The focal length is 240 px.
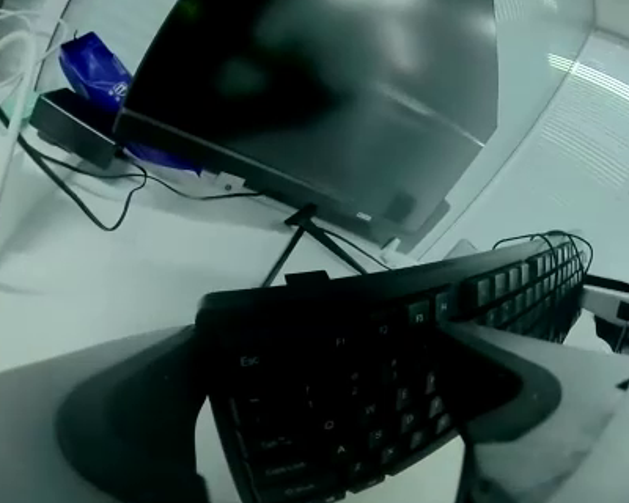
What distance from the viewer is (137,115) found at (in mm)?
108

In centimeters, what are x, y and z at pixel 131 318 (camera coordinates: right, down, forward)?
(-13.5, 5.3, 15.4)

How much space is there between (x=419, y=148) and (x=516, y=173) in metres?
0.864

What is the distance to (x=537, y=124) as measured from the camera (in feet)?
2.276

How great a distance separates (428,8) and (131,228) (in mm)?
354

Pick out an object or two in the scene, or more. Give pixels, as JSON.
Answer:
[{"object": "keyboard", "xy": [345, 392]}]

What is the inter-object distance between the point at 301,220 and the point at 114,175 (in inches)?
11.00

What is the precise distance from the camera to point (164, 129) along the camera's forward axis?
123 millimetres

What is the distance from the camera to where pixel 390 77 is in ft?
0.599

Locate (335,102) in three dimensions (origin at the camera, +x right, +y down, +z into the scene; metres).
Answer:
(0.017, -0.125, 0.175)

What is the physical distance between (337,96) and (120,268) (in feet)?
0.760

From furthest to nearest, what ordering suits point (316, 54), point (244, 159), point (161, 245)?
point (161, 245) → point (244, 159) → point (316, 54)

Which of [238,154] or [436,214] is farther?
[436,214]

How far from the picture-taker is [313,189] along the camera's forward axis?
0.242 m

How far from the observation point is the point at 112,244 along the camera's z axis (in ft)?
0.575

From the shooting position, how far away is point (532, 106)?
620mm

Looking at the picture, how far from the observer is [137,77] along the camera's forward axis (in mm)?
93

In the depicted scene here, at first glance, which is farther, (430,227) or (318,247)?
(430,227)
